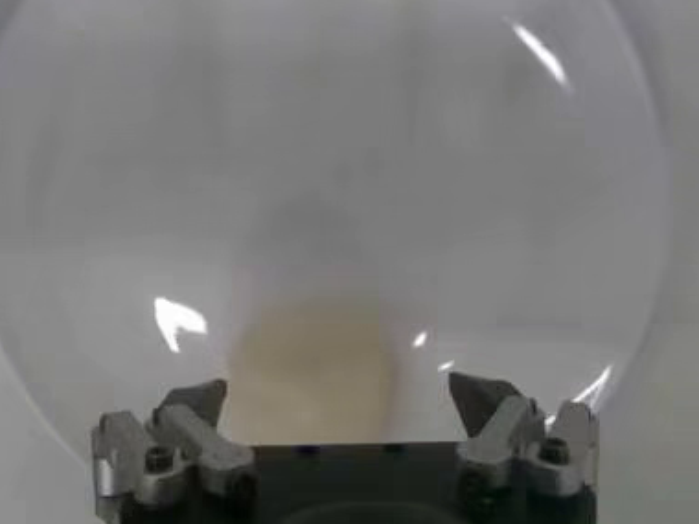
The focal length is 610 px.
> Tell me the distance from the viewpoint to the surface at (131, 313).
The surface at (131, 313) appears at a camera distance of 11.4 in.
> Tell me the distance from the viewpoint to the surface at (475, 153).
The surface at (475, 153) appears at a camera distance of 11.6 in.
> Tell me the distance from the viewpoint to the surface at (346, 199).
The surface at (346, 199) appears at a camera distance of 11.5 in.
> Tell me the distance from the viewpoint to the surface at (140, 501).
The surface at (140, 501) appears at a camera distance of 5.5 in.
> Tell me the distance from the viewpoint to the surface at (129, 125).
The surface at (129, 125) appears at a camera distance of 11.0 in.
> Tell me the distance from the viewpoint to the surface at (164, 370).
The surface at (164, 370) appears at a camera distance of 11.5 in.
